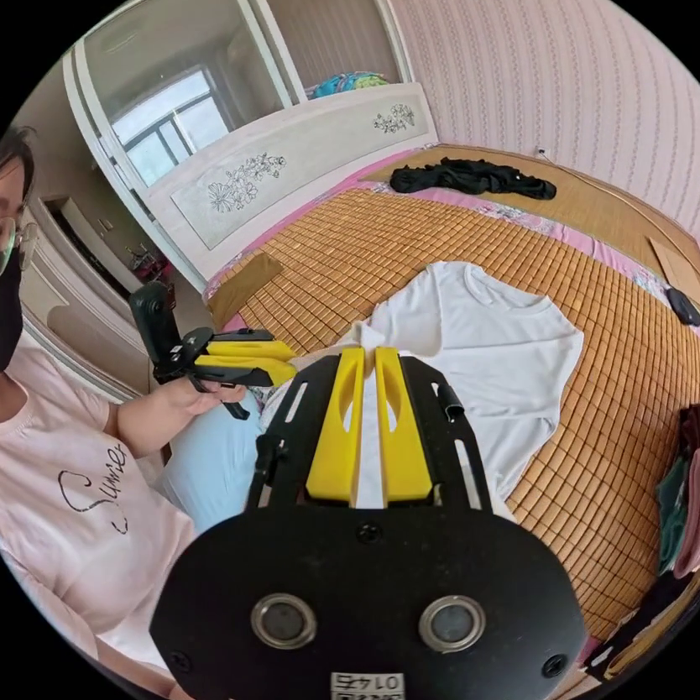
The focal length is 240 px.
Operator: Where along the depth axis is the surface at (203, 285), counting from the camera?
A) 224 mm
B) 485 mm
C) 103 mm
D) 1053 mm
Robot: D)
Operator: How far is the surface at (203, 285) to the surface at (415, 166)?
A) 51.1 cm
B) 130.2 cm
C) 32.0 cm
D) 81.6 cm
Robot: B)
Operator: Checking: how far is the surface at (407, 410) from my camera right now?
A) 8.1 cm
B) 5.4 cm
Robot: A)
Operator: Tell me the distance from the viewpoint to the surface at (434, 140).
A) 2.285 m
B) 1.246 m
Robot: B)
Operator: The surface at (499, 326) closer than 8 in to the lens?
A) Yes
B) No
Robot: B)
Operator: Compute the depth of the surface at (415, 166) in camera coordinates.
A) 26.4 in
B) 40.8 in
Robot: B)
